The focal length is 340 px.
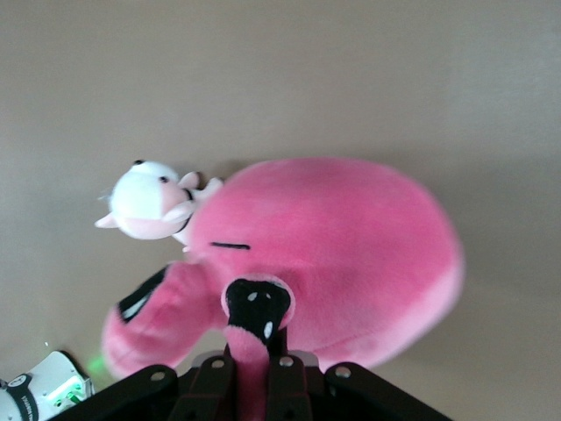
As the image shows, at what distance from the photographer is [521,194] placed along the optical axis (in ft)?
1.26

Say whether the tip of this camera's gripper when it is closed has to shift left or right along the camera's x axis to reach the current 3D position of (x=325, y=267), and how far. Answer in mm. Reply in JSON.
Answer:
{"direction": "right", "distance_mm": 33}

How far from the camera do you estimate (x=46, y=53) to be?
2.320 ft

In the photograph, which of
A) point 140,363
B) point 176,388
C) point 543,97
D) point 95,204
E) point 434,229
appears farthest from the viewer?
point 95,204

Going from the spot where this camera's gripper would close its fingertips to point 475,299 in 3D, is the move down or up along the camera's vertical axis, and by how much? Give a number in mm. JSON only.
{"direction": "down", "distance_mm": 54}

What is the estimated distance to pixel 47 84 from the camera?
0.73 meters

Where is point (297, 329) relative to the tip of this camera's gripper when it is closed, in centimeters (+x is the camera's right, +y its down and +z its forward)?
(1.8, -0.1, 0.4)

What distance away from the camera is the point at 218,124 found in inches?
21.74

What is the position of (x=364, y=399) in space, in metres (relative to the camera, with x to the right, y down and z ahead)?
(0.023, 0.054, 0.097)

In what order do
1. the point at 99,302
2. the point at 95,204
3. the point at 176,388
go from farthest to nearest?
1. the point at 99,302
2. the point at 95,204
3. the point at 176,388

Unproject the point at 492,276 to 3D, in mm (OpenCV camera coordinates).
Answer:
(263, 81, 422)

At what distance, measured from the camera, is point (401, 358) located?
507 mm

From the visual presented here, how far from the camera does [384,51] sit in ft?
1.36

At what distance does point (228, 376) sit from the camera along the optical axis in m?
0.11

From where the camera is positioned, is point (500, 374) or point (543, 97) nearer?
point (543, 97)

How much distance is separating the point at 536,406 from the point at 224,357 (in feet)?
1.67

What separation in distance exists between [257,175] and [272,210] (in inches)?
1.62

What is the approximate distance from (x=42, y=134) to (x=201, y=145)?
47.3 centimetres

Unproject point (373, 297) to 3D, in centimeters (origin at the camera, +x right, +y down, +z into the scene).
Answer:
(4.7, 4.4, 17.4)

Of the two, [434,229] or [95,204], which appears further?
[95,204]

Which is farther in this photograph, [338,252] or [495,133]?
[495,133]

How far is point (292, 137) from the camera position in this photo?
0.50 metres

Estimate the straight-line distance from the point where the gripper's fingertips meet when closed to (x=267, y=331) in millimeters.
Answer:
38

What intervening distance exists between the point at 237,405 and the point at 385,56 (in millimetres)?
421

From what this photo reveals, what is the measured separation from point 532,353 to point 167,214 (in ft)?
1.65

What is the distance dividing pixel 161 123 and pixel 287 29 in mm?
283

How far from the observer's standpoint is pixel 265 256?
7.08 inches
